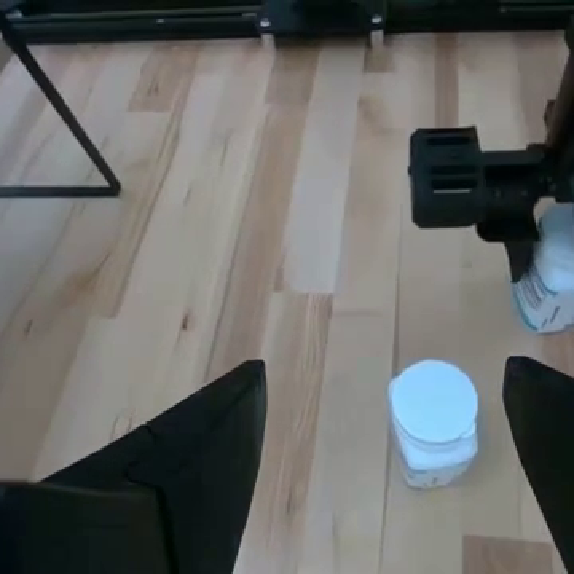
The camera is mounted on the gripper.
Operator: how much to move the arm left or right and up or down so it lines up with the white bottle near (436, 418)
(in millimetres) Digits only. Positive means right and down.
Robot: (34, 77)
Operator: how much further forward from the jaw tips to the white bottle near (436, 418)
(in millimetres) Digits only.
Robot: 102
